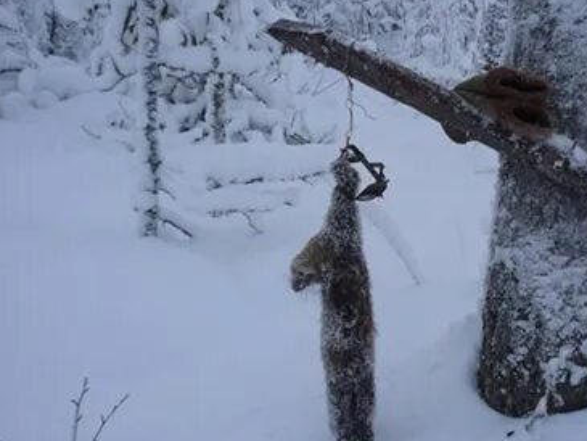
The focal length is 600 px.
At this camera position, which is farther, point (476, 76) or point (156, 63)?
point (156, 63)

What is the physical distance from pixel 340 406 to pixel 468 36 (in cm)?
1800

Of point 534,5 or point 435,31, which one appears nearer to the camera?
point 534,5

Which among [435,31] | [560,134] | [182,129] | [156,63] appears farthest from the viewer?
[435,31]

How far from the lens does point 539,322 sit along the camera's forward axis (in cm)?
244

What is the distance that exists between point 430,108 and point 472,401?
1.36 metres

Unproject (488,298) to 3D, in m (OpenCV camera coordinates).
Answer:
(0.89, 0.36, 2.66)

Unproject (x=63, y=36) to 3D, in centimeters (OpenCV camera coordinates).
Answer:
(-885, -713, 2411)

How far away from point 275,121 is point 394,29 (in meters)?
13.8

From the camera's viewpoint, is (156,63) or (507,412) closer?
(507,412)

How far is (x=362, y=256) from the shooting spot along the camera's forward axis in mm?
2449

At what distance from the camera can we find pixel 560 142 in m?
2.21

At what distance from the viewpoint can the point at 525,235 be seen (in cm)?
243

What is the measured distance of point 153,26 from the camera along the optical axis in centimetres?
617

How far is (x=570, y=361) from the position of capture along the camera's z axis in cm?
244

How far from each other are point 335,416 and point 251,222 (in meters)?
4.43

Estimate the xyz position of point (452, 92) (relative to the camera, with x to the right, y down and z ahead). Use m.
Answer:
(0.62, -0.50, 2.29)

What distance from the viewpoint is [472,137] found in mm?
2342

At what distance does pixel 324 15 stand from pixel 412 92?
1835cm

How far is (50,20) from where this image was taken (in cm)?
2103

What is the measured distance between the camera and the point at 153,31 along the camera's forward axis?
6166mm

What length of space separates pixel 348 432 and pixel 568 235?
1.24m

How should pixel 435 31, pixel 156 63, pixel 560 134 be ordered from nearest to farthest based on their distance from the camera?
pixel 560 134 → pixel 156 63 → pixel 435 31
